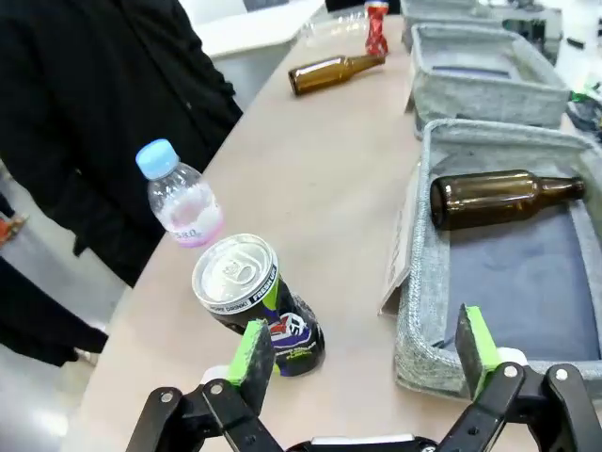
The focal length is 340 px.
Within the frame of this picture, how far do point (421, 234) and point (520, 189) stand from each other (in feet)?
0.478

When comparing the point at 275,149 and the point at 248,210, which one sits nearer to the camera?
the point at 248,210

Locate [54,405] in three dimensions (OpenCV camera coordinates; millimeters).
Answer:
(-1136, 799, 1118)

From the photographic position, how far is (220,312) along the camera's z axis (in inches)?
7.53

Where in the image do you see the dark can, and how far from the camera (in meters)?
(259, 305), 0.194 meters

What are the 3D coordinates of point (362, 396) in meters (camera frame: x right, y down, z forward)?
(0.050, 0.136, 0.254)

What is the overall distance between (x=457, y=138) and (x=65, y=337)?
1368 mm

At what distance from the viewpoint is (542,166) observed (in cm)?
34.2

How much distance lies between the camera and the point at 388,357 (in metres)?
0.272

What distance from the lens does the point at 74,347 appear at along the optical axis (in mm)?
1095

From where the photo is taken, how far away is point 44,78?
1.312 ft

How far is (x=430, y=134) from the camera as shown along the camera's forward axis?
35.2 centimetres

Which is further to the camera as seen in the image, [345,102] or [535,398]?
[345,102]

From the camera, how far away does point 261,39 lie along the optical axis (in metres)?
1.032

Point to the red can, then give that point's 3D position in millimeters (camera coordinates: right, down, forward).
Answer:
(376, 14), at (161, -463, 615)

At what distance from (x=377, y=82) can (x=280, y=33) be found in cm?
62.7

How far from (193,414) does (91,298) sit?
1.718 metres

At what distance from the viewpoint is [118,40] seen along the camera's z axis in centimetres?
47.7

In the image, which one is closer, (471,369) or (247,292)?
(471,369)
